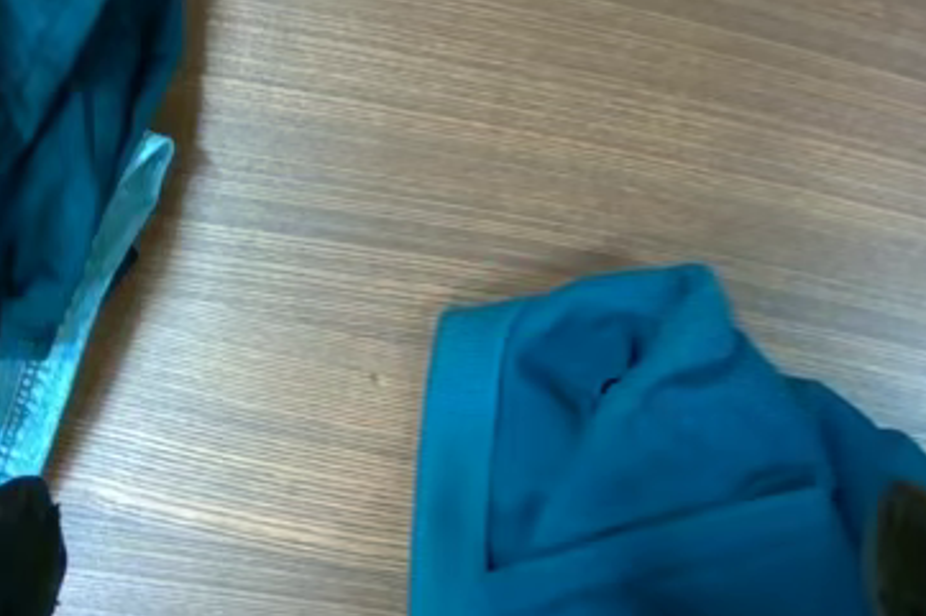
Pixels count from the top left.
- side shift to align with the blue cloth near [653, 479]: right 0.08 m
- fingers to the blue cloth near [653, 479] forward along the gripper's axis: 0.20 m
